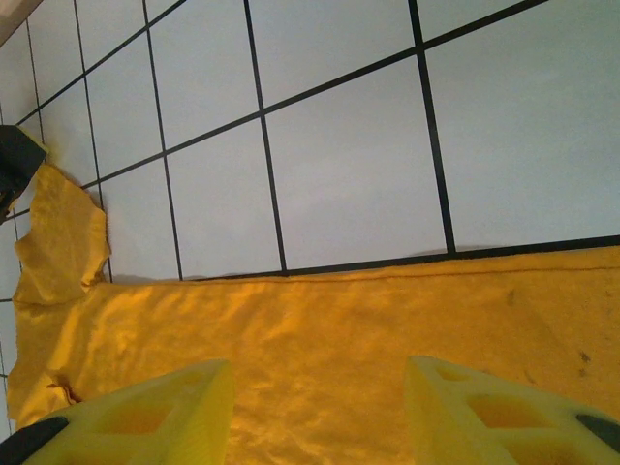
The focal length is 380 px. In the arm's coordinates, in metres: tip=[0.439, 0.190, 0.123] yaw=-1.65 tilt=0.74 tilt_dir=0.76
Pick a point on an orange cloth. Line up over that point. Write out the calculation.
Orange cloth: pixel (319, 339)
Spot straight below the gripper: (442, 307)
Offset right in the image: about -0.069 m
Offset up in the image: about -0.024 m
Image right, in the arm's axes = (cos(yaw), sin(yaw)) = (cos(-1.65), sin(-1.65)) = (-0.079, -0.997)
Image up, in the arm's axes = (-sin(yaw), cos(yaw)) = (0.997, -0.079)
Move = offset right * image right + offset up * image up = -0.069 * (-0.079, -0.997) + (-0.024) * (0.997, -0.079) = (-0.018, 0.071) m
Target = tip + move = (0.439, 0.190) + (-0.018, 0.071) = (0.421, 0.261) m
Length of the move = sqrt((-0.018)^2 + 0.071^2) = 0.073 m
Lined up before the move (within 0.02 m)? 0.073 >= 0.02, so no
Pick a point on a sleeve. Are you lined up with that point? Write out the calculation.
Sleeve: pixel (59, 232)
Spot straight below the gripper: (442, 307)
Offset right in the image: about -0.382 m
Offset up in the image: about 0.046 m
Image right, in the arm's axes = (cos(yaw), sin(yaw)) = (cos(-1.65), sin(-1.65)) = (-0.079, -0.997)
Image up, in the arm's axes = (-sin(yaw), cos(yaw)) = (0.997, -0.079)
Move = offset right * image right + offset up * image up = -0.382 * (-0.079, -0.997) + 0.046 * (0.997, -0.079) = (0.076, 0.377) m
Target = tip + move = (0.439, 0.190) + (0.076, 0.377) = (0.515, 0.567) m
Length of the move = sqrt(0.076^2 + 0.377^2) = 0.385 m
Lined up (within 0.02 m)? 0.385 >= 0.02, so no
